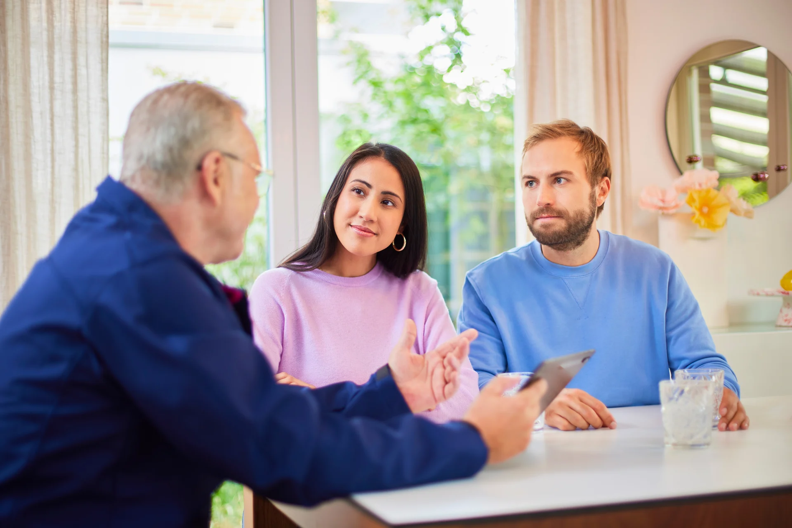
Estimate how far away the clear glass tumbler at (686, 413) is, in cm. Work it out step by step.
Opposite edges: (686, 380), (686, 447)
Physical size: about 11.7 cm
Size in the image = 447 - 380 = 67 px
Focal length: about 690 px
Distance from the camera = focal length * physical size / size in the image = 690 * 11.7 / 67 = 120.5 cm
